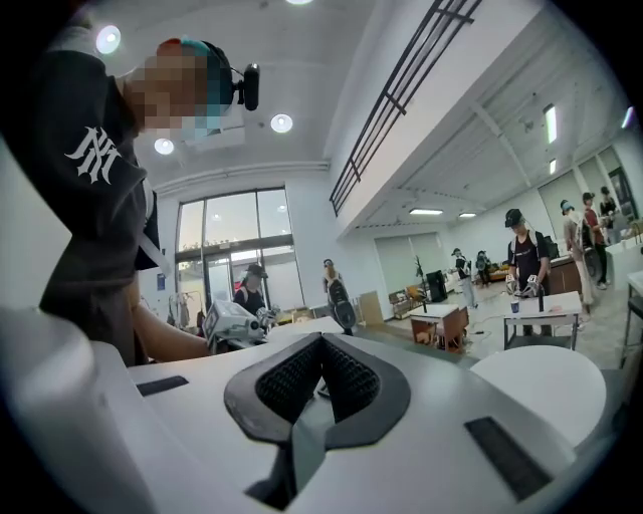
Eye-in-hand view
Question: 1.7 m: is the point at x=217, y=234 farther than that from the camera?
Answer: yep

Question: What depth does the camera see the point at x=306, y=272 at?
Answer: 3.82 m

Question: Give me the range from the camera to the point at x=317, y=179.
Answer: 4.30 m

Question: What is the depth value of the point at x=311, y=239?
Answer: 3.97 m

